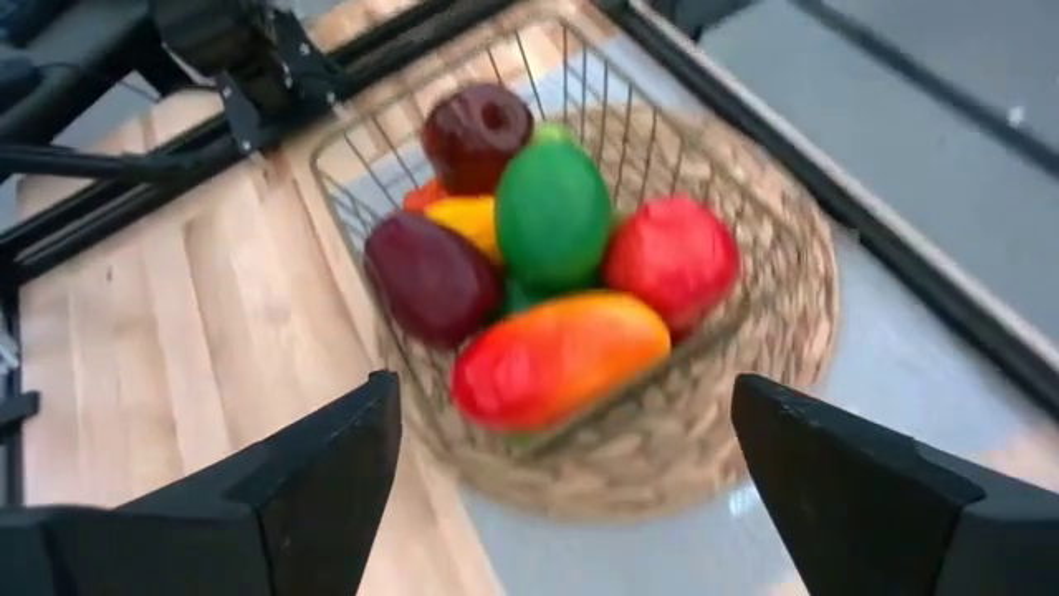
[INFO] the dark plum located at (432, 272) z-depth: 29.5 cm
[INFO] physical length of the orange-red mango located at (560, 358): 11.5 cm
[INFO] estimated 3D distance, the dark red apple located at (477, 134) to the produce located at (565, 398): 19.4 cm
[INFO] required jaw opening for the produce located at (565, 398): 6.1 cm
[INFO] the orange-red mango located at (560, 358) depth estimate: 27.1 cm
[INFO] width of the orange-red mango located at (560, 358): 5.9 cm
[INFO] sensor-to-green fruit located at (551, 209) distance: 29.0 cm
